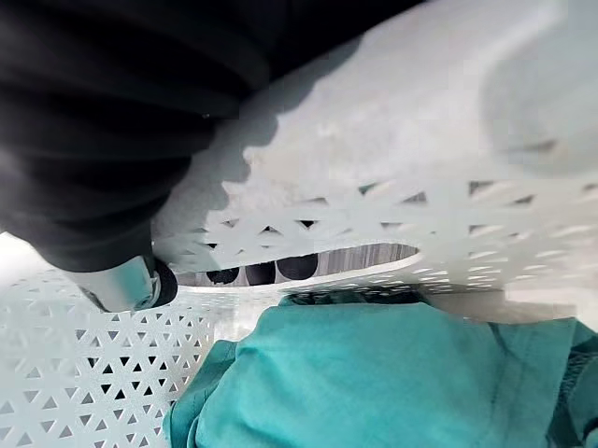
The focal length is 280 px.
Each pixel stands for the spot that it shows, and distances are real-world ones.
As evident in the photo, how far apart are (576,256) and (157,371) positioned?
0.26 metres

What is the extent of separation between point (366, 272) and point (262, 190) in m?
0.09

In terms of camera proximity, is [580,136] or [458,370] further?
[458,370]

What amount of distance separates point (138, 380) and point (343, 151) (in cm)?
23.2

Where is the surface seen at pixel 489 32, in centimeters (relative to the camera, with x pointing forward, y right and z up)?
(3.8, 2.7, 2.8)

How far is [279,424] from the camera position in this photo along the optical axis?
0.490 ft

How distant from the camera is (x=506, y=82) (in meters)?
0.04

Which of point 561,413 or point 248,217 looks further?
point 561,413

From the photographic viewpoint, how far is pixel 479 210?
0.236ft

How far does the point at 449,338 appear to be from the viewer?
0.434ft

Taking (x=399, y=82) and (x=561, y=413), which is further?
(x=561, y=413)

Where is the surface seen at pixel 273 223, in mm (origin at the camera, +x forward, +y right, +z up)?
(77, -5, 3)

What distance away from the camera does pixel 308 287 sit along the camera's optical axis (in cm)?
17.0

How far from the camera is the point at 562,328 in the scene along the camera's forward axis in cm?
12.6

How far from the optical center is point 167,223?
8.1cm

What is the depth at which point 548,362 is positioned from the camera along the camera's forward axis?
123 millimetres

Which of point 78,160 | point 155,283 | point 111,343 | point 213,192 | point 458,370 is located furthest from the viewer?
point 111,343

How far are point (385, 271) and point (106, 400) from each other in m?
0.20

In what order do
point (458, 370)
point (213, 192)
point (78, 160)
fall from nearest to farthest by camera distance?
point (78, 160) < point (213, 192) < point (458, 370)

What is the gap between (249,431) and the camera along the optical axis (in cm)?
15.6

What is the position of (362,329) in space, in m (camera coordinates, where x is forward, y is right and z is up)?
(0.146, 0.037, -0.048)

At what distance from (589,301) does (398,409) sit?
0.12m

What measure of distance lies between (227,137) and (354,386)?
5.08 inches
